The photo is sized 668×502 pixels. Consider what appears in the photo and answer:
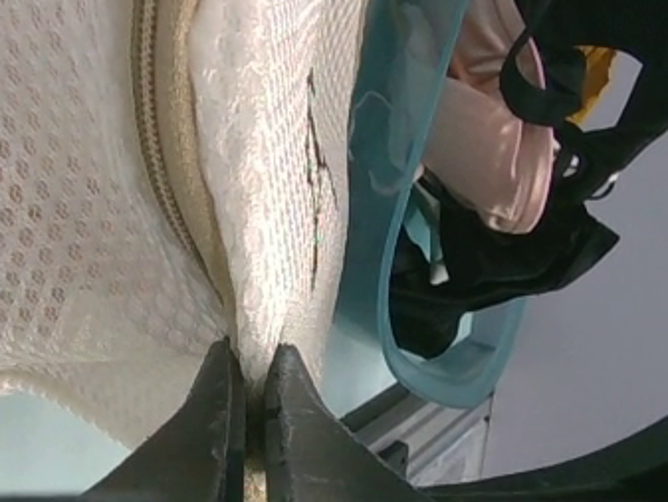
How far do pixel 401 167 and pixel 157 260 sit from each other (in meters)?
0.291

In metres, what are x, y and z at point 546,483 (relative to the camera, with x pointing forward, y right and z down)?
(0.252, 0.068, 0.075)

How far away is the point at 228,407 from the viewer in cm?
10.8

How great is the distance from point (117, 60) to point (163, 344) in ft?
0.182

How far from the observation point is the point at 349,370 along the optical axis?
1.835 feet

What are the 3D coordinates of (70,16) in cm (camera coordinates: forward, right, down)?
(13.0, -4.5, -4.0)

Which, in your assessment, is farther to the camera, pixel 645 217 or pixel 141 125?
pixel 645 217

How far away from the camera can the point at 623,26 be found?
1.761ft

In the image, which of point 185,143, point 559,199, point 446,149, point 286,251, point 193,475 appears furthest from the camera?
point 559,199

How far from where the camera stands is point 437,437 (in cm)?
72.1

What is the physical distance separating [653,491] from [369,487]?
0.191 meters

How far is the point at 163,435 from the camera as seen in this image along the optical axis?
0.097m

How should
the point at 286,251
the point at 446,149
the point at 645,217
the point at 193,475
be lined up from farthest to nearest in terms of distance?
the point at 645,217, the point at 446,149, the point at 286,251, the point at 193,475

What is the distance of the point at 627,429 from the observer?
0.765 m

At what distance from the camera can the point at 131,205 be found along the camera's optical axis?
0.447 ft

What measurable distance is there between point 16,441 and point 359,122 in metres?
0.276

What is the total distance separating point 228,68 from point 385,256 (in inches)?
11.39

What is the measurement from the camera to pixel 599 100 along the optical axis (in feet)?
2.004

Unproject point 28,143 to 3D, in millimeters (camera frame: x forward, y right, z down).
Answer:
(138, -56, -20)

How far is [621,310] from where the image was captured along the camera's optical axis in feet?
2.467

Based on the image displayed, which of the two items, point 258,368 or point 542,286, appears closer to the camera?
point 258,368

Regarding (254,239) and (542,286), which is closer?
(254,239)
